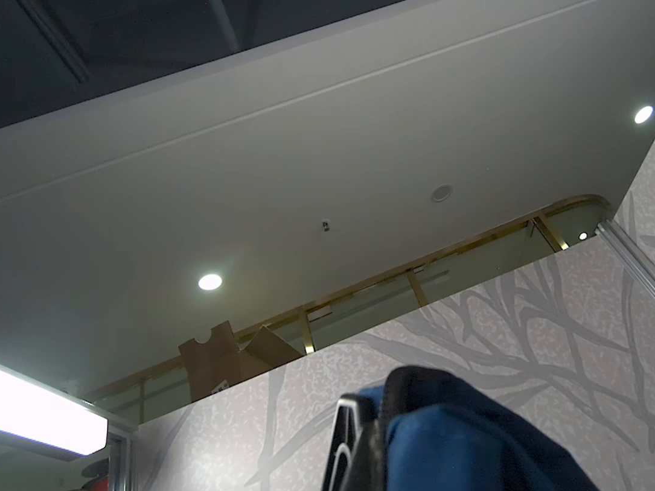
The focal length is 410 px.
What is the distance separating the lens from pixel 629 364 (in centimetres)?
68.1

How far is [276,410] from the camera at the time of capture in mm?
796

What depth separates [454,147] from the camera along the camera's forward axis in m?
2.092

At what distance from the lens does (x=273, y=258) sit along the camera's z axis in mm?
2381

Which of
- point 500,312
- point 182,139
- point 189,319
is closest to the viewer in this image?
point 500,312

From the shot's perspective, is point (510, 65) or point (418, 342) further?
point (510, 65)

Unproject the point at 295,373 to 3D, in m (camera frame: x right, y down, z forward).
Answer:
(-0.054, 0.227, 0.821)

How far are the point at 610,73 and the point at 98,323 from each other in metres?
3.030

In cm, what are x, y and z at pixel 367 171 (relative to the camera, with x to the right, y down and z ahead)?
(21.5, -35.8, 206.1)

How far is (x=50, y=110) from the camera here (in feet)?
5.136

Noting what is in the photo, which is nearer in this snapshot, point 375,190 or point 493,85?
point 493,85

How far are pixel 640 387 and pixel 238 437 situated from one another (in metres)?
0.715

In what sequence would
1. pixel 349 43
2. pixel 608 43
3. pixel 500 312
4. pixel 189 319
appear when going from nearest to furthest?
pixel 500 312 < pixel 349 43 < pixel 608 43 < pixel 189 319

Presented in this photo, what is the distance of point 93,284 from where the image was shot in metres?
2.166

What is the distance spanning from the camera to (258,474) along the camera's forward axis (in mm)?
751

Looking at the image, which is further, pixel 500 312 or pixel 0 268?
pixel 0 268

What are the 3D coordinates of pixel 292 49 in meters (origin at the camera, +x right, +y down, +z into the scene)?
(-0.124, -0.688, 1.502)

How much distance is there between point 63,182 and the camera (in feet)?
5.586

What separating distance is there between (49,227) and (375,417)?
2.068m

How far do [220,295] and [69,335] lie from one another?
29.97 inches

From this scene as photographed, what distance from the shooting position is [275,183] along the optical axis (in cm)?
196.9

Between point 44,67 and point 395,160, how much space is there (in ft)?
4.899

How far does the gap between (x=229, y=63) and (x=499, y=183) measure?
173.6cm
